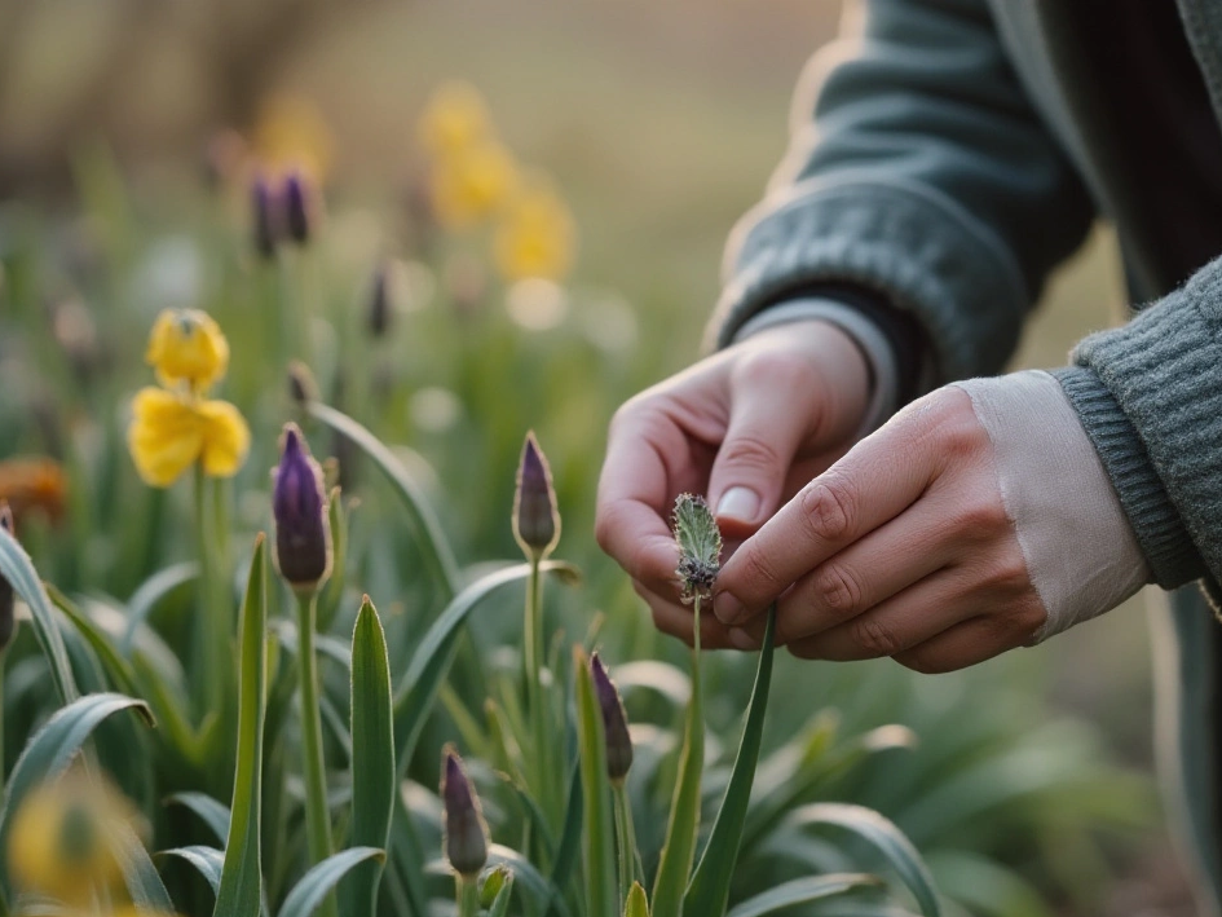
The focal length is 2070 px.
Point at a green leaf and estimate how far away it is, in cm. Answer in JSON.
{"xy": [733, 803], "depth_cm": 63.9}
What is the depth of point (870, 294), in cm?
81.1
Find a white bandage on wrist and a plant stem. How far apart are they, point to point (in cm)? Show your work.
White bandage on wrist: at (1059, 499), depth ≈ 61.2 cm
Plant stem: at (314, 754), depth ≈ 62.6 cm
Gap across the image ≈ 23.7 cm
Depth gap = 62.6 - 61.2 = 1.4 cm
Distance = √(gap across the image² + depth gap²) = √(23.7² + 1.4²) = 23.7 cm
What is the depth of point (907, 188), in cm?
83.3
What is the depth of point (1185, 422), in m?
0.610
